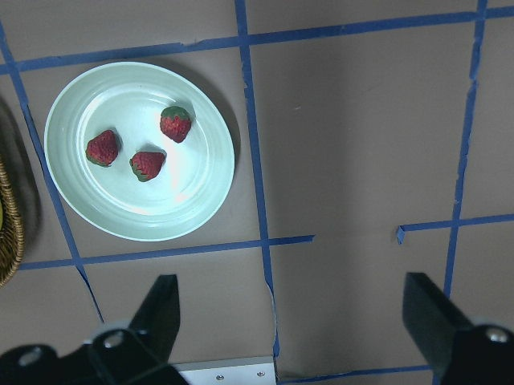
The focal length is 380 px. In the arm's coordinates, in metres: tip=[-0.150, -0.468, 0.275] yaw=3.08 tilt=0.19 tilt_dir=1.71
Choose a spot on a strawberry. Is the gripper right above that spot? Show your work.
Strawberry: at (175, 120)
Spot straight below the gripper: (269, 131)
Offset right in the picture ~ -0.094 m
Offset up in the picture ~ 0.022 m
Picture right, in the arm's axes = (cos(yaw), sin(yaw)) = (cos(3.08), sin(3.08)) = (-0.998, 0.062)
Picture up, in the arm's axes = (-sin(yaw), cos(yaw)) = (-0.062, -0.998)
Move = offset right * picture right + offset up * picture up = -0.094 * (-0.998, 0.062) + 0.022 * (-0.062, -0.998) = (0.092, -0.028) m
New position = tip + move = (-0.150, -0.468) + (0.092, -0.028) = (-0.058, -0.496) m
Distance to move = sqrt(0.092**2 + (-0.028)**2) = 0.096 m
Lined up (within 0.02 m)? 0.096 >= 0.02, so no
